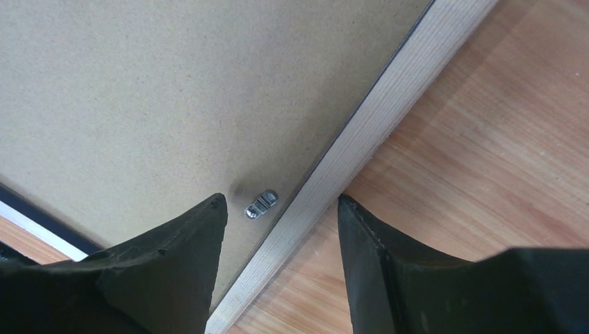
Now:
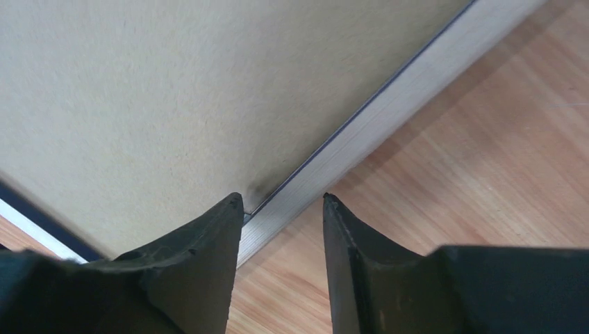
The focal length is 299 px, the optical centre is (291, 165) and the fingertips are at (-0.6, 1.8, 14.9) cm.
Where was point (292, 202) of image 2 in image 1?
[316, 199]
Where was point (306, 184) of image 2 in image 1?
[327, 177]
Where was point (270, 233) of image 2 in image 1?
[300, 234]
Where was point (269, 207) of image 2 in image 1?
[296, 204]
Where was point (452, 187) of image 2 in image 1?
[493, 158]
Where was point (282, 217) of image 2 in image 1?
[309, 215]
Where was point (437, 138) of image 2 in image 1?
[467, 104]
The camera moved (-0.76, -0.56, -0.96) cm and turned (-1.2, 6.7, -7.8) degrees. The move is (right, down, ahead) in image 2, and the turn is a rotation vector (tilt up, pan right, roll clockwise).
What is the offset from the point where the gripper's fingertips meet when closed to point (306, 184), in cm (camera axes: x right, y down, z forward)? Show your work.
Same point in image 1: (327, 177)
Lens distortion: small
Without the rotation = (327, 177) rotated by (1.2, -6.7, 7.8) degrees = (290, 173)
Disparity in x = 290 - 306 = -16 px
Pixels from centre = 290 - 291 = -1 px
Depth = (focal length * move right - pixels from centre * move ahead) / disparity = (299 * (-0.76) - (-1) * (-0.96)) / (-16) = (-227.24 - 0.96) / (-16) = -228.2 / (-16) = 14.3 cm
Right of the camera = (x - centre x) * depth / focal length = (306 - 291) * 14.3 / 299 = 0.7 cm
Down from the camera = (y - centre y) * depth / focal length = (184 - 165) * 14.3 / 299 = 0.9 cm
From the fingertips = (right, down, depth) - fingertips = (0.7, 0.9, 14.3) - (-0.6, 1.8, 14.9) = (1.3, -0.9, -0.6) cm
Is that point where the fingertips would close? maybe
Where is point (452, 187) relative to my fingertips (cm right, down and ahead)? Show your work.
Same point in image 1: (493, 158)
Lens distortion: small
Without the rotation = (493, 158) rotated by (1.2, -6.7, 7.8) degrees = (445, 176)
Disparity in y = 176 - 187 = -11 px
Pixels from centre = 176 - 165 = 11 px
Depth = (focal length * move down - pixels from centre * move ahead) / disparity = (299 * (-0.56) - 11 * (-0.96)) / (-11) = (-167.44 - (-10.56)) / (-11) = -156.88 / (-11) = 14.3 cm
Right of the camera = (x - centre x) * depth / focal length = (452 - 291) * 14.3 / 299 = 7.7 cm
Down from the camera = (y - centre y) * depth / focal length = (187 - 165) * 14.3 / 299 = 1.1 cm
From the fingertips = (right, down, depth) - fingertips = (7.7, 1.1, 14.3) - (-0.6, 1.8, 14.9) = (8.3, -0.7, -0.6) cm
Is that point where the fingertips would close? no
